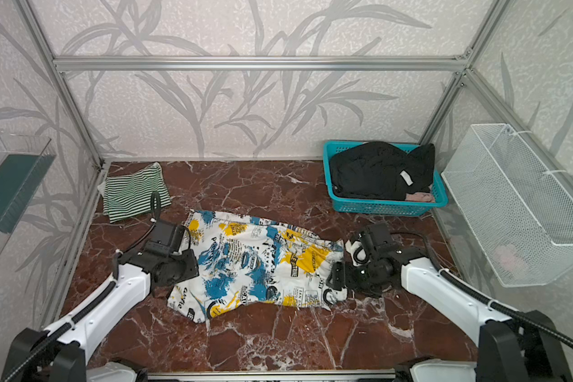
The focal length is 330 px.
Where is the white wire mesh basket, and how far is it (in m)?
(537, 231), 0.625 m
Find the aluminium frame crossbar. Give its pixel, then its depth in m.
(62, 63), 0.957 m
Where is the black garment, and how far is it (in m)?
(379, 171), 1.066 m
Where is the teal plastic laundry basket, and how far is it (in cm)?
(419, 204), 102.7 cm
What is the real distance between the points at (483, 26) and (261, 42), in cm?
59.3
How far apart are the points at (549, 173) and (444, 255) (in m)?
0.375
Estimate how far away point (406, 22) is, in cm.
90.8
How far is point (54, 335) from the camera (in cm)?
43.4
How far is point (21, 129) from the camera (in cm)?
86.5
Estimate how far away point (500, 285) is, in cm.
72.8
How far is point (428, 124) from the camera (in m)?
1.154
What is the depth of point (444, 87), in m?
1.052
